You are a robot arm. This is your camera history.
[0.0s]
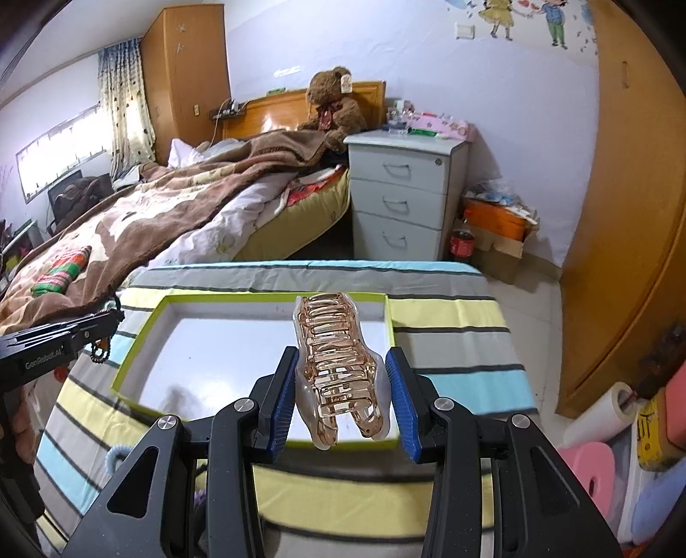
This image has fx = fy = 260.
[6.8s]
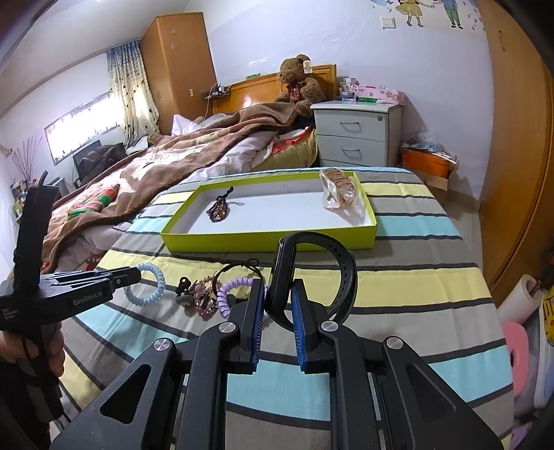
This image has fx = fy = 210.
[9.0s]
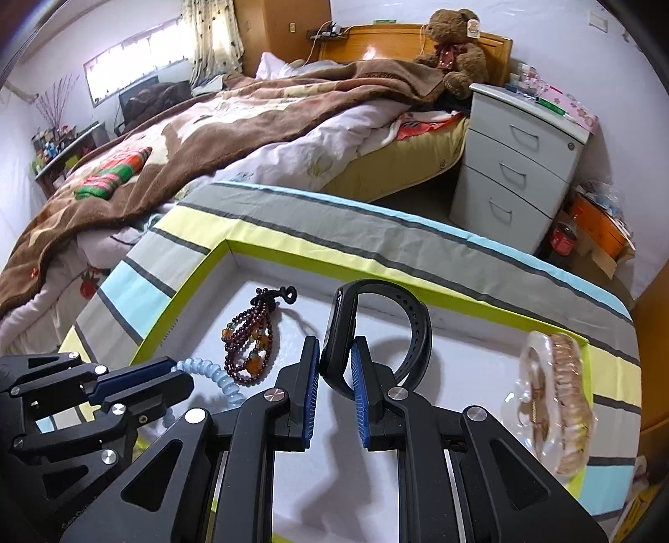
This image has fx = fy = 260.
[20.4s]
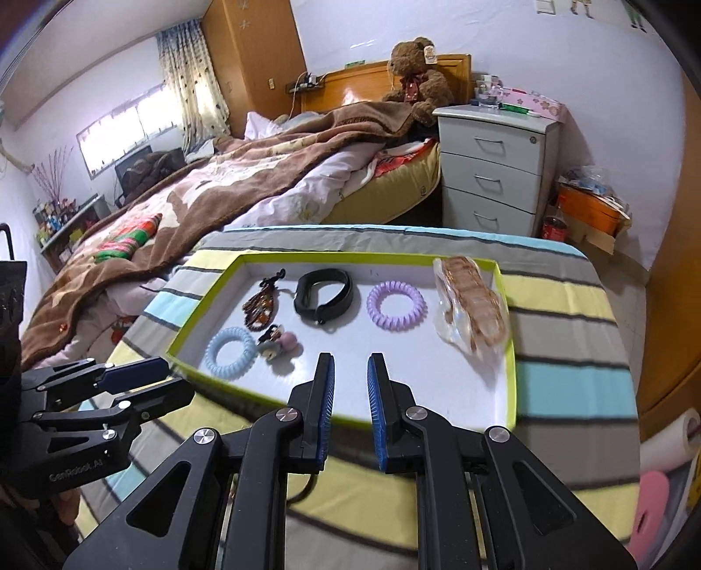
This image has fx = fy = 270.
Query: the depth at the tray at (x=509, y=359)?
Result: About 15.2 centimetres
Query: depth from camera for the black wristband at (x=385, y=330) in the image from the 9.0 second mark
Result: About 15.9 centimetres
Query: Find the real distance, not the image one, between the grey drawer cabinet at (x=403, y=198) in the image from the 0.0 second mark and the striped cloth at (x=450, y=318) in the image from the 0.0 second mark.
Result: About 72.1 centimetres
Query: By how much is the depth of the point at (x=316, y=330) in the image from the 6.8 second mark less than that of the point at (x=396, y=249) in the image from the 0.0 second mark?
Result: 97.0 centimetres
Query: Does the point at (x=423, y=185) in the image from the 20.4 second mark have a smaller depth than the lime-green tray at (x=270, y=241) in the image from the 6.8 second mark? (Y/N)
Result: N
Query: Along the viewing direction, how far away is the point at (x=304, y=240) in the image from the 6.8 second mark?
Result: About 13.3 centimetres
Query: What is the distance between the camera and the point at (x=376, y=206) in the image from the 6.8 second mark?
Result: About 29.2 centimetres
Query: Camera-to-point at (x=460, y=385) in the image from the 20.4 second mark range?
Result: About 17.4 centimetres
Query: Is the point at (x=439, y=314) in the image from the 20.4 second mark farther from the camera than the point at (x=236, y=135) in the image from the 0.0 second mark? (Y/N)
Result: N
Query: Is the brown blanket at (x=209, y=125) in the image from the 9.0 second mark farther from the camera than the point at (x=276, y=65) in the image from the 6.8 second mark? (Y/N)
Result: N
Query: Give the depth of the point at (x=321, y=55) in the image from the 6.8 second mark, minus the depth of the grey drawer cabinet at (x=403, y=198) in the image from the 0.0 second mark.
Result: 19.5 centimetres
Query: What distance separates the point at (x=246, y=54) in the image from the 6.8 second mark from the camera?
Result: About 144.6 centimetres
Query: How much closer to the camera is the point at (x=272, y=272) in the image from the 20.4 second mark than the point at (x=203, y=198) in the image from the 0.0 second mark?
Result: 54.4 centimetres
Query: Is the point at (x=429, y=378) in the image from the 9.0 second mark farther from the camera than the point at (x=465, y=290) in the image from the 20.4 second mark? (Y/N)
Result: N
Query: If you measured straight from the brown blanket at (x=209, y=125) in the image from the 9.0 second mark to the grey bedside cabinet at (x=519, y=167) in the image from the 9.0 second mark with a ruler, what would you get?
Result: About 93.1 centimetres
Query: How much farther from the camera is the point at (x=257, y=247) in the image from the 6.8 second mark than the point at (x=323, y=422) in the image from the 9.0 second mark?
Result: 12.1 centimetres
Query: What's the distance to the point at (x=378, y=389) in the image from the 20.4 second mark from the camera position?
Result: About 9.3 centimetres
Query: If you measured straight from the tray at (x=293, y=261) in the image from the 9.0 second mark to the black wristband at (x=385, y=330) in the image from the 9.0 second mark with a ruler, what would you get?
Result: About 7.4 centimetres
